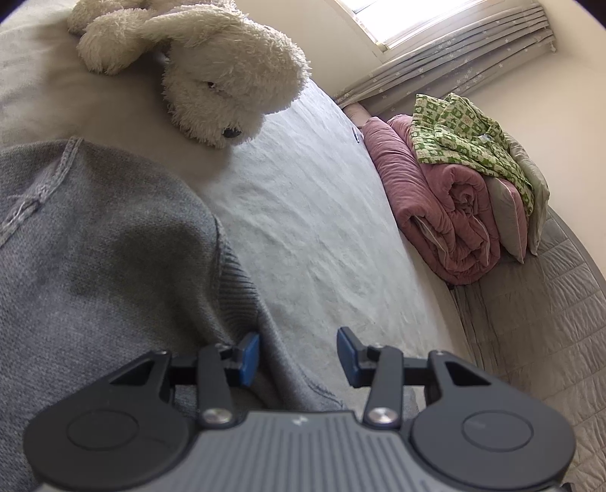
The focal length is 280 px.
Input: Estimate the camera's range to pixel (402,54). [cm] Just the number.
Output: 157
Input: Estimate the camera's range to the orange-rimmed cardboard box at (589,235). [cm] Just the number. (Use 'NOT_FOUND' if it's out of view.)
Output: NOT_FOUND
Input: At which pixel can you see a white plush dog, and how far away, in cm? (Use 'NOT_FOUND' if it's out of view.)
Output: (227,76), 17cm
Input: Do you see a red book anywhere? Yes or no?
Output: No
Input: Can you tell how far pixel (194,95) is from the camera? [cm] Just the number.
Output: 18
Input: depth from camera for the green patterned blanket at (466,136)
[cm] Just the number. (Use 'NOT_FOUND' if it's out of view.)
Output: 78
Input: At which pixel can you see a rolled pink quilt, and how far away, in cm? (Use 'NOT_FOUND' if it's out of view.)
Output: (453,211), 74cm
